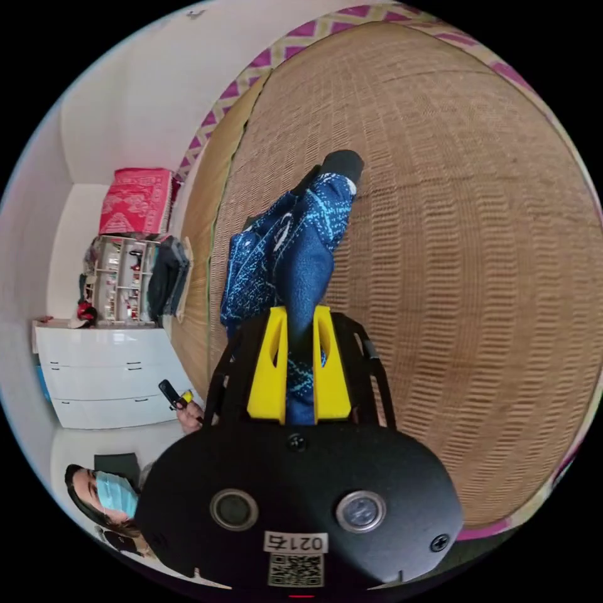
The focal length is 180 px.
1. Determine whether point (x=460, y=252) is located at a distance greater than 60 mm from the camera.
yes
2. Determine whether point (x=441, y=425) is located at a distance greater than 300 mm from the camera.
no
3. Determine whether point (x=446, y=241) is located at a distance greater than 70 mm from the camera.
yes
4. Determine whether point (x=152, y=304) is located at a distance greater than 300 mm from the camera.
yes
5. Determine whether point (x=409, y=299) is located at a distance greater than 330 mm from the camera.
no
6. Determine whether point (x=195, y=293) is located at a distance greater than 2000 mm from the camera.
no
